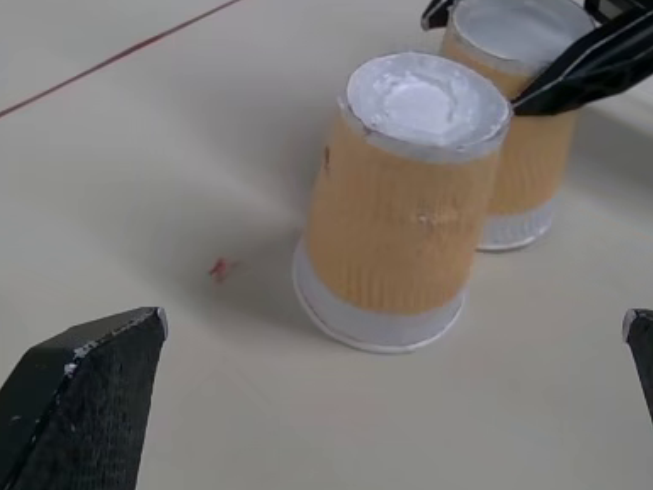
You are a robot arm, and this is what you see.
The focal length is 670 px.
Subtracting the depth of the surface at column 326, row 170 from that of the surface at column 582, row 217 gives 8 centimeters.
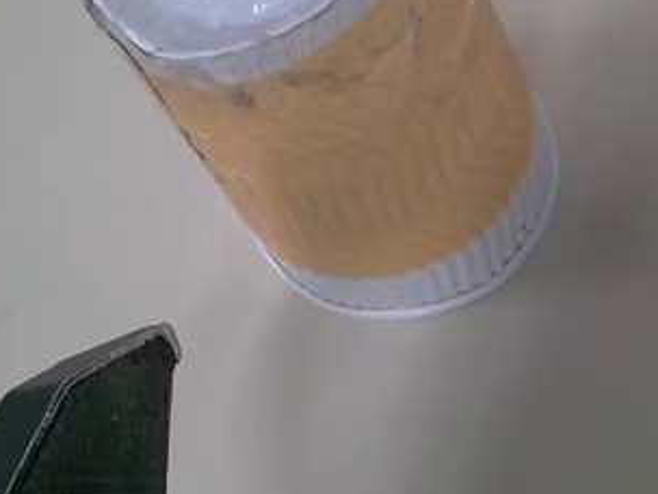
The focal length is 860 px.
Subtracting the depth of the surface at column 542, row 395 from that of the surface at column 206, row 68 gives -4 centimeters.
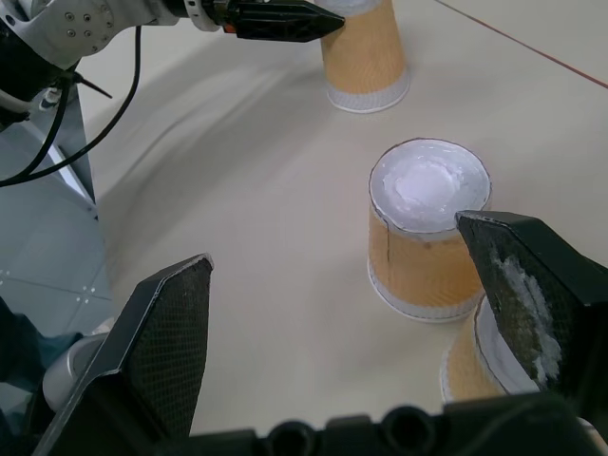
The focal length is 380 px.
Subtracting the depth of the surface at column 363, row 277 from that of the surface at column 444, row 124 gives 6 centimeters.
